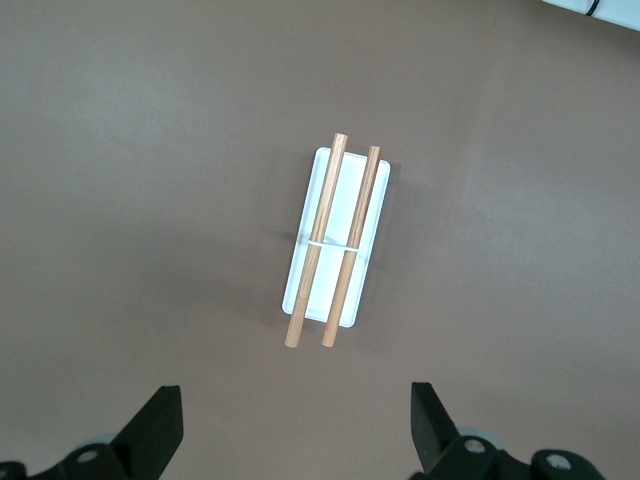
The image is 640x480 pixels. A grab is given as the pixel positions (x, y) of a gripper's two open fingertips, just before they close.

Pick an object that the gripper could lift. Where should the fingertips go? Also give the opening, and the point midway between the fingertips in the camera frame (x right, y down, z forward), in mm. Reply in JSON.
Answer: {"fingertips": [[301, 238], [363, 253]], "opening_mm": 74, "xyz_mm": [11, 2, 449]}

